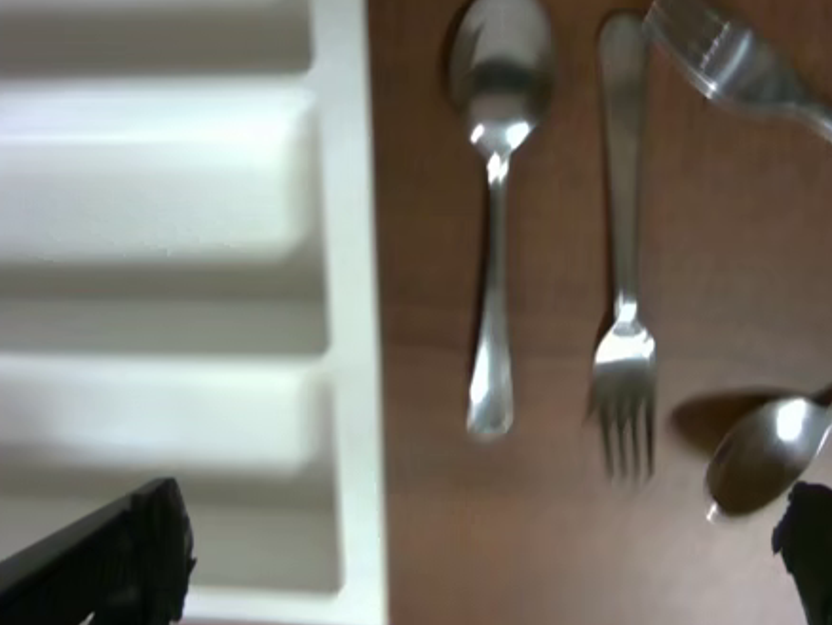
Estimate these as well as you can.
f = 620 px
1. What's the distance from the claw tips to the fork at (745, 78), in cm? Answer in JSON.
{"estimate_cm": 22.1}
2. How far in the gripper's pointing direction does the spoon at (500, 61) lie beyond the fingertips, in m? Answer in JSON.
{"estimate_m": 0.198}
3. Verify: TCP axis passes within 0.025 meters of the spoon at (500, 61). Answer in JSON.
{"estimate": false}
